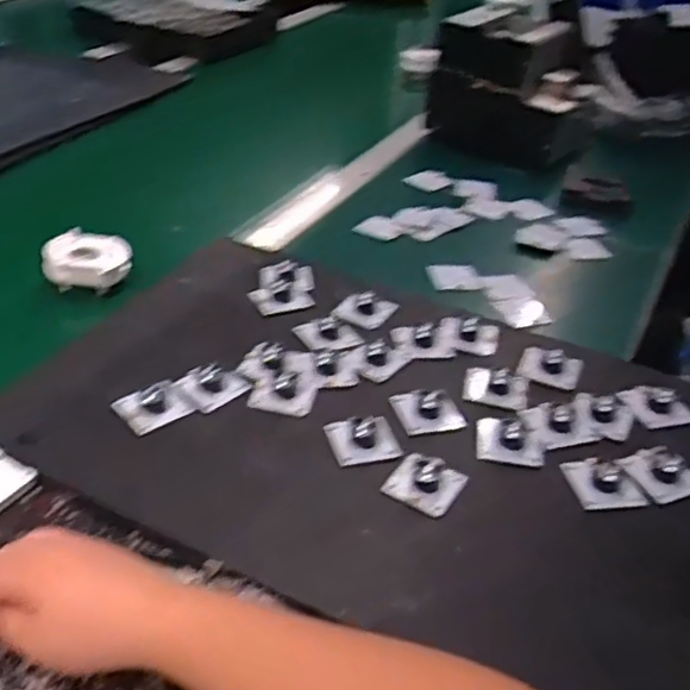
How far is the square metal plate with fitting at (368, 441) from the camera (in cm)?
54.1
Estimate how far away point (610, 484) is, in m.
0.509
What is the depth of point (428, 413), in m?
0.558
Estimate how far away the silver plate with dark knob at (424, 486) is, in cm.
50.8
